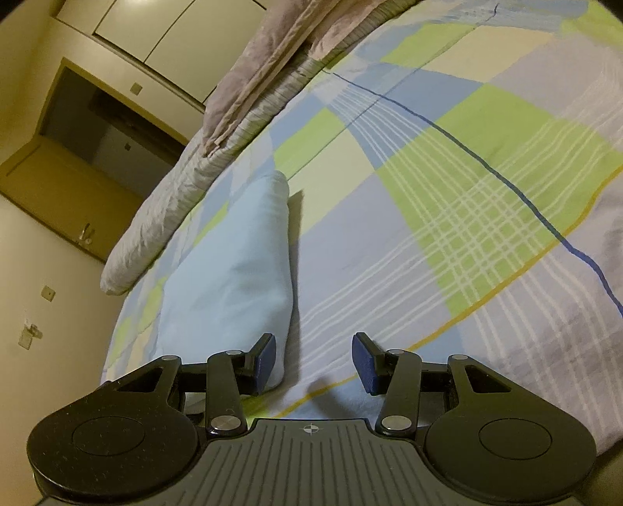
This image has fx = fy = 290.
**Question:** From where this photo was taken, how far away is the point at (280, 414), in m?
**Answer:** Close to 0.174 metres.

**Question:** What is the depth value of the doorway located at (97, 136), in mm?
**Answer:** The camera is 2413 millimetres from the doorway located at (97, 136).

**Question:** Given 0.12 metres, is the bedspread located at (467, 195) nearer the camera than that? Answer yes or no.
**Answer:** No.

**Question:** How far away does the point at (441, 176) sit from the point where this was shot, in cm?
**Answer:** I'd say 19.7 centimetres.

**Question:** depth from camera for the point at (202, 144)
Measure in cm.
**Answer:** It's roughly 79.1 centimetres from the lens.

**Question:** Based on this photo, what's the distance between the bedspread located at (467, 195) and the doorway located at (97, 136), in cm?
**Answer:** approx 368.9 centimetres

